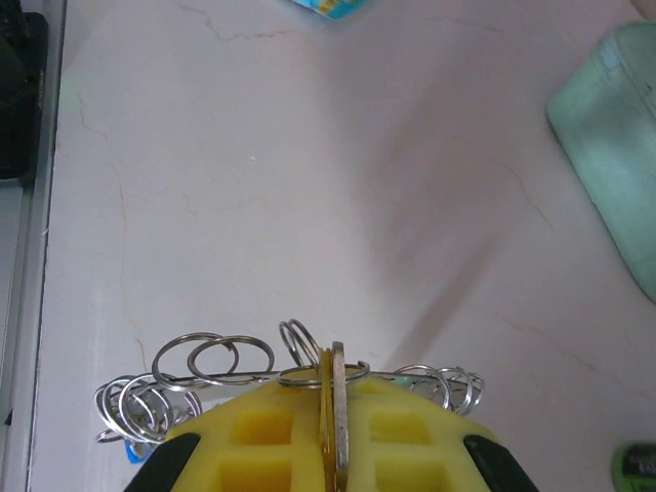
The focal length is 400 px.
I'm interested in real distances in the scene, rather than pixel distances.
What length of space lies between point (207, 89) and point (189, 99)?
0.070 ft

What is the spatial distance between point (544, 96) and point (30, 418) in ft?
1.779

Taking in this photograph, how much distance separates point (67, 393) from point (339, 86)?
0.350 m

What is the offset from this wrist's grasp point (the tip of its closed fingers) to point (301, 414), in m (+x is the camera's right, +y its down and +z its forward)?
(-0.006, -0.004, -0.024)

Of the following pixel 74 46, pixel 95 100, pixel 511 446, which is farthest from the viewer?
pixel 74 46

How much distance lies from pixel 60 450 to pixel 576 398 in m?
0.357

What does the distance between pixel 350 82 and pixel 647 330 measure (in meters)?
0.350

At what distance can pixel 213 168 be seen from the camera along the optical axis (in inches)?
13.76

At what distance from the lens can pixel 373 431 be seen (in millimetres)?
71

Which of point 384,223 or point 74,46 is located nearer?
point 384,223

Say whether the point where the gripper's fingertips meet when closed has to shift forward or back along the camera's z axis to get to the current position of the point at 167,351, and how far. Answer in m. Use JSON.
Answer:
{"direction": "forward", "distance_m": 0.186}

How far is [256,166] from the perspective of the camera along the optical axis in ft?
1.166

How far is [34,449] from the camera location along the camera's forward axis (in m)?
0.247

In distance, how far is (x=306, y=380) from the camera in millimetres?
83

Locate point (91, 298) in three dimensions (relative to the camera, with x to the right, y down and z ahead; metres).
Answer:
(-0.170, 0.038, 0.290)

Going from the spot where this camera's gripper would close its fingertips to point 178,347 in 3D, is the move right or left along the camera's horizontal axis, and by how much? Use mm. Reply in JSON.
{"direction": "left", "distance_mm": 105}

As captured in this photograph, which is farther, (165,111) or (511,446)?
(165,111)

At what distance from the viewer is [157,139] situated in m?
0.355

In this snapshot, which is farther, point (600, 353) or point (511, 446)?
point (600, 353)

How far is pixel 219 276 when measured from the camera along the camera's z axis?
0.308 meters

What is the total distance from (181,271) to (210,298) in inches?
1.25

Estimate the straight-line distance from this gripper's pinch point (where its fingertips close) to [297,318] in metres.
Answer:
0.210

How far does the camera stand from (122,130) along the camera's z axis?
355 mm

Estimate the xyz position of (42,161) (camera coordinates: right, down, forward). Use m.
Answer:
(-0.237, -0.071, 0.334)

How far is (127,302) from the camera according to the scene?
29.1 cm

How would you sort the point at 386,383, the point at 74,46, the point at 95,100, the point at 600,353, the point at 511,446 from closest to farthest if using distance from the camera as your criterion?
the point at 386,383, the point at 511,446, the point at 600,353, the point at 95,100, the point at 74,46

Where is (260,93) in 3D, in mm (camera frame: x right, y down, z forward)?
(-64, -149, 393)
